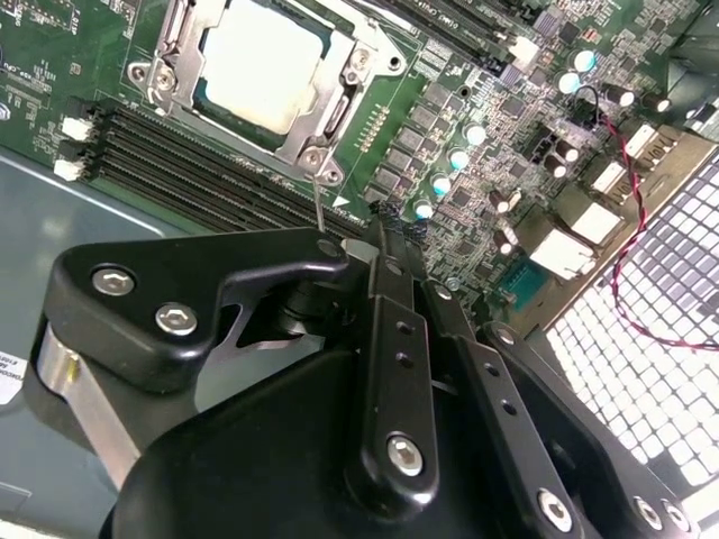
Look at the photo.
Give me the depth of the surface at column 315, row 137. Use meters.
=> 0.197 m
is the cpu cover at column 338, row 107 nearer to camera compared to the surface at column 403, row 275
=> no
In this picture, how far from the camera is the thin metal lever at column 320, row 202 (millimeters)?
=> 213 mm
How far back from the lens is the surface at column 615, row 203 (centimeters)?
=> 19.2 cm
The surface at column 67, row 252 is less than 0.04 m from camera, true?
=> no
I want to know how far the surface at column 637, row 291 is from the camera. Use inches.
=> 6.6 in
